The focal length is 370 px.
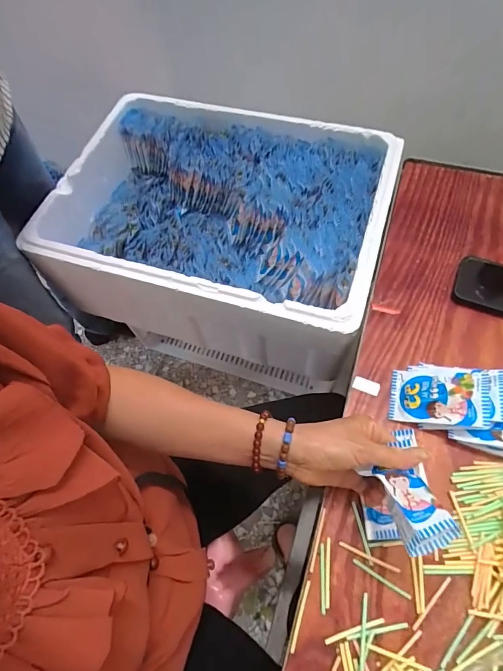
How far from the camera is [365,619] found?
362 millimetres

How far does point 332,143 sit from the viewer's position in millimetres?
692

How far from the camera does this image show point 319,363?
0.63 meters

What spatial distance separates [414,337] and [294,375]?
0.65 m

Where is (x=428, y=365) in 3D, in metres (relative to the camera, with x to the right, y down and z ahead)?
(0.229, 0.039, 0.475)

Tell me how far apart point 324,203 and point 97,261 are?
39.3 cm

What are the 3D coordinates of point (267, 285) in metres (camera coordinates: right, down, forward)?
(0.030, -0.093, 0.680)

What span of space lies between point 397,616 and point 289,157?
0.72 m

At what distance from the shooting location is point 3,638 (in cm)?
18.1

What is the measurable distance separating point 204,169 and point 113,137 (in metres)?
0.22

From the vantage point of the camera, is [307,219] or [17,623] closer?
[17,623]

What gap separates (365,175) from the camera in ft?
2.11

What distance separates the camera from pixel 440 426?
42.6 centimetres

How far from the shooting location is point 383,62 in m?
0.54

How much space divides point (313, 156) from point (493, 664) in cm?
74.1

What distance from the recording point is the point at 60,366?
11.41 inches

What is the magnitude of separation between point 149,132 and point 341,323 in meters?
0.57

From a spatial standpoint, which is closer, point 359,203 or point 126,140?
point 359,203

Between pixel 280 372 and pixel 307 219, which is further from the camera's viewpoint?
pixel 280 372

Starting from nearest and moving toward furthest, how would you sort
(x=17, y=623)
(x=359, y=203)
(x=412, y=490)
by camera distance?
1. (x=17, y=623)
2. (x=412, y=490)
3. (x=359, y=203)

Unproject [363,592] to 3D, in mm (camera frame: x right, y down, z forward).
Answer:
(114, 261, 373)

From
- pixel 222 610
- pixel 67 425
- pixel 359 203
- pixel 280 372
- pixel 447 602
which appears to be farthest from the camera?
pixel 280 372

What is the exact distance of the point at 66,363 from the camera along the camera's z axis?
0.963 feet
